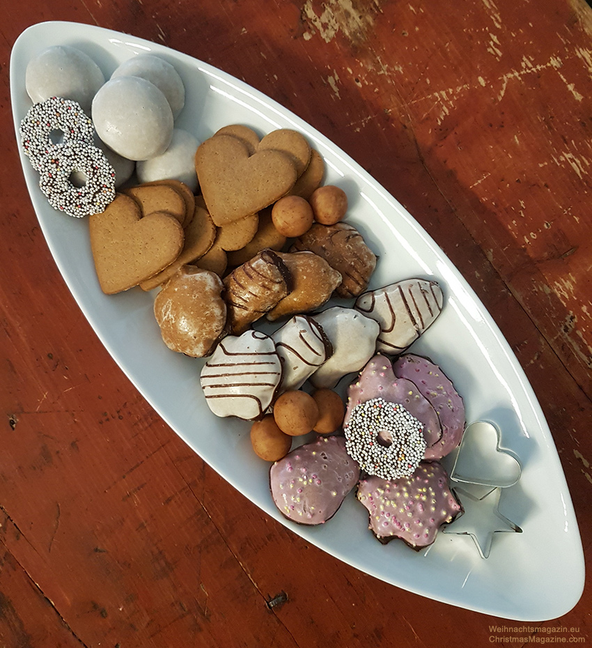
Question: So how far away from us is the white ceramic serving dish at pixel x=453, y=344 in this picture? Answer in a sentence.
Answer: The camera is 38.4 centimeters from the white ceramic serving dish at pixel x=453, y=344.

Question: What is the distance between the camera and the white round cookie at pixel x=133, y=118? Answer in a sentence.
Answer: It's about 35.5 centimeters away.

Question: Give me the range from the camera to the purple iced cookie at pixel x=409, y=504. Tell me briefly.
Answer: 36.0 centimeters.

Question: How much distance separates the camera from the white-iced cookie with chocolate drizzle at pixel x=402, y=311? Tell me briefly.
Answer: 37.3 centimeters from the camera.

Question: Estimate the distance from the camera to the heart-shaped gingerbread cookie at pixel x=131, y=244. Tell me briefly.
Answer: Depth: 36.8 centimeters.

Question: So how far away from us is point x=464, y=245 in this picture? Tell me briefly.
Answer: Approximately 43.4 centimeters.

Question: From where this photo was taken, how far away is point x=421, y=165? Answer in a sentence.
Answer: It's 43.8 centimeters away.

